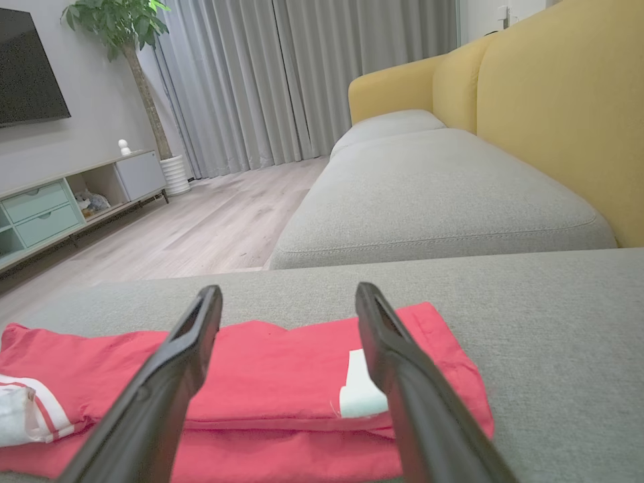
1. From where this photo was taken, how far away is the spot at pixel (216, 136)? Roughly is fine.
Its depth is about 3.76m.
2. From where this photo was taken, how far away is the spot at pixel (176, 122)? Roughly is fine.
Its depth is about 3.75m.
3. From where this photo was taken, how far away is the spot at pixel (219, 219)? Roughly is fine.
Its depth is about 2.16m.
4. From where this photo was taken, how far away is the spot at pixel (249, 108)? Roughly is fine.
Its depth is about 3.59m.
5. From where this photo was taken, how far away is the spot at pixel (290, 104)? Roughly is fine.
Its depth is about 3.53m.
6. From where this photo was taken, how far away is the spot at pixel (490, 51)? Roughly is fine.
Its depth is about 1.25m.
